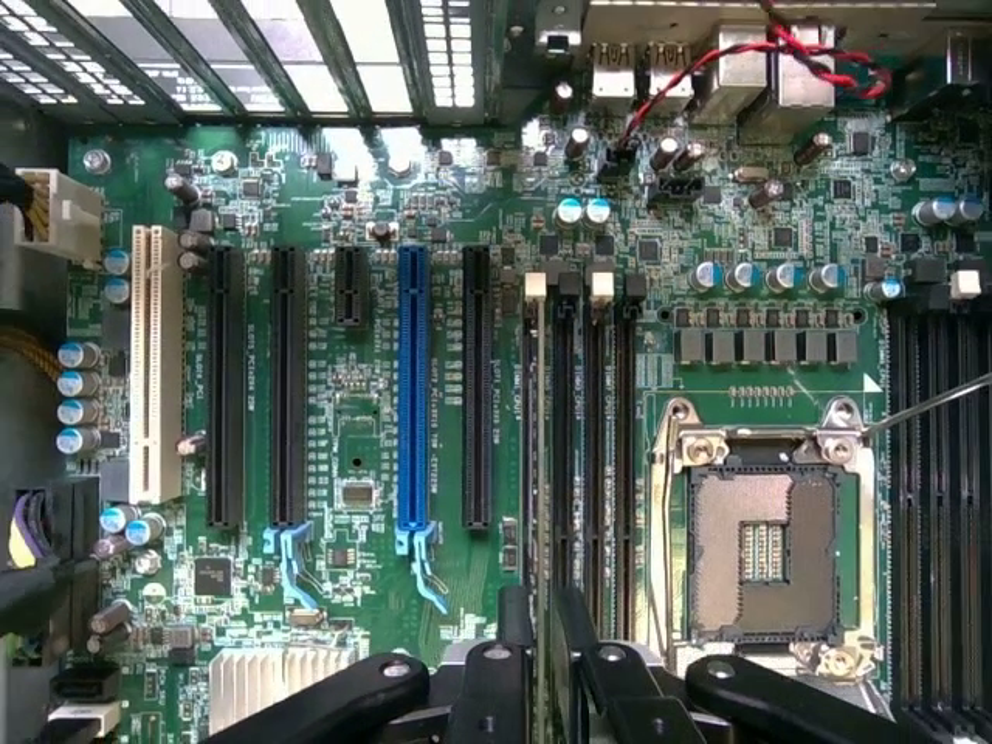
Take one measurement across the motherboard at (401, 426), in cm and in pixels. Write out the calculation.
Real span ≈ 27.1 cm
Endpoints: (59, 438), (885, 410)
Apparent span = √((885 - 59)² + (438 - 410)²) = 826 px
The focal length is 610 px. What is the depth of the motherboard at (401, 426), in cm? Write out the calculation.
Depth = focal length × real span / apparent span = 610 × 27.1 / 826 = 20.0 cm
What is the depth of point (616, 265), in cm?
20.5
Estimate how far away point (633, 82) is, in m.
0.190
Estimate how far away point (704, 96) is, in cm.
19.1
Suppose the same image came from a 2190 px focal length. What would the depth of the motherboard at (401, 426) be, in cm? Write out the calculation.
Depth = focal length × real span / apparent span = 2190 × 27.1 / 826 = 71.9 cm
